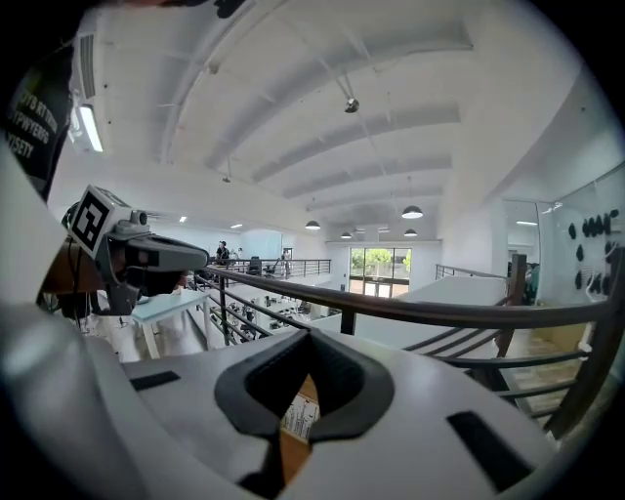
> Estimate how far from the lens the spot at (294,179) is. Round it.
Roughly 448 centimetres.
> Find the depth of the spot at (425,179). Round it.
Approximately 352 centimetres.
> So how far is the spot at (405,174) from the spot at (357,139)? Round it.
Straight line: 194 centimetres.
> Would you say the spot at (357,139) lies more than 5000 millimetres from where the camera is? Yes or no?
no
